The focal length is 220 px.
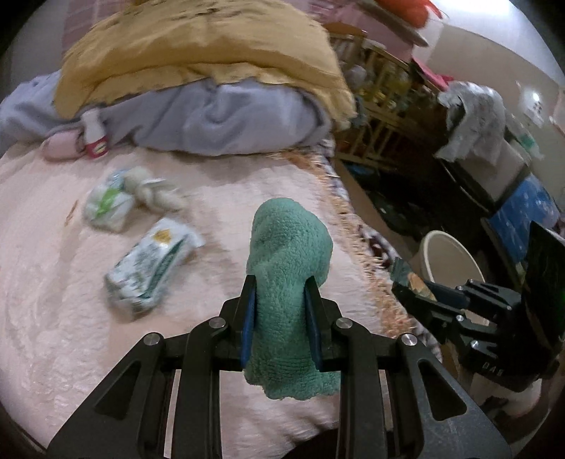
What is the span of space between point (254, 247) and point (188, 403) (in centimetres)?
9.8

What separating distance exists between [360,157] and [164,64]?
41.72 inches

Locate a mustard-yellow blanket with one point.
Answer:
(198,46)

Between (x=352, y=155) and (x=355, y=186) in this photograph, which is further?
(x=352, y=155)

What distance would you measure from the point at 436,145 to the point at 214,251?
1.401 m

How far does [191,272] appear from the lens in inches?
9.11

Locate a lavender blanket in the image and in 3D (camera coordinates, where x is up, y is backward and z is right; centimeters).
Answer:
[226, 119], at (16.4, -28.9, -8.0)

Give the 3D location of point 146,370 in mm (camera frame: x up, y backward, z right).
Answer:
(-46, -50, -44)

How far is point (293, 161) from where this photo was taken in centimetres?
39.4

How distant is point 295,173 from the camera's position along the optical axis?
0.366 m

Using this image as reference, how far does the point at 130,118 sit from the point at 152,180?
7.26 inches

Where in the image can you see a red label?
(97, 149)

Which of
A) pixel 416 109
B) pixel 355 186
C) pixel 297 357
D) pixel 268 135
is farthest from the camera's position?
pixel 416 109

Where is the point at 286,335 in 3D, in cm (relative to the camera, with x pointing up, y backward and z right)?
(-5.0, -9.3, 0.3)

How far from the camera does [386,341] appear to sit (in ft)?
0.224

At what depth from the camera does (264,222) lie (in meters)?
0.132

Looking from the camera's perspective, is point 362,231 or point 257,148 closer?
point 362,231

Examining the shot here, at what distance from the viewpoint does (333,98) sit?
35.8 cm

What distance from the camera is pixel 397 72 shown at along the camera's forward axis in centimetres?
70.9

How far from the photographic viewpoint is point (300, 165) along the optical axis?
0.387 meters

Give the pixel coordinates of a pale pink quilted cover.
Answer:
(247,197)

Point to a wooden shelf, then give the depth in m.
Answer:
(384, 95), 0.812 m
